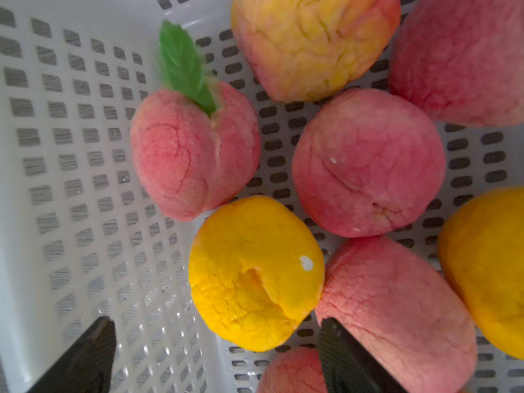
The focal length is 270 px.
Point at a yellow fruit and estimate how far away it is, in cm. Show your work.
Pixel: (255, 271)
Endpoints: (207, 325), (298, 218)
Apparent span = √((298 − 207)² + (325 − 218)²) = 140 px
True span ≈ 6.4 cm
Distance = focal length × true span ÷ apparent span = 270 × 6.4 ÷ 140 = 12.3 cm
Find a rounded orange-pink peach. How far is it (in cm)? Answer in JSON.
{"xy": [386, 295], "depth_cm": 11.7}
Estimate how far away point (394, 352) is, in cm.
11.2
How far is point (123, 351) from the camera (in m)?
0.129
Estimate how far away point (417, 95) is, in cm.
11.9
